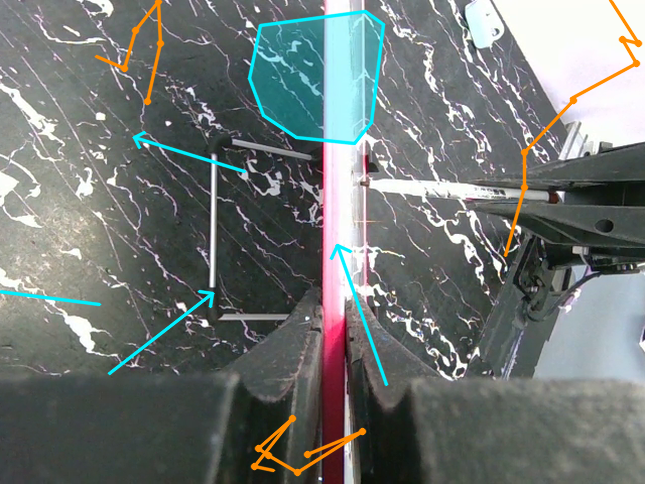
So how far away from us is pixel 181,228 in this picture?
The depth is 345 mm.
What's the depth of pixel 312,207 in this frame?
It's 419 mm away.
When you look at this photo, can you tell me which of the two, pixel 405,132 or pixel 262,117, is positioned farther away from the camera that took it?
It would be pixel 405,132.
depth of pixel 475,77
About 610 mm.
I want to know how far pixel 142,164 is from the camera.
It's 336 mm away.
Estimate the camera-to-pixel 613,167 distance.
It's 240 mm away.
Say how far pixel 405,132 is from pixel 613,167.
It comes to 291 mm.
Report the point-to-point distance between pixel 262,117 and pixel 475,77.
Around 363 mm, point to point.
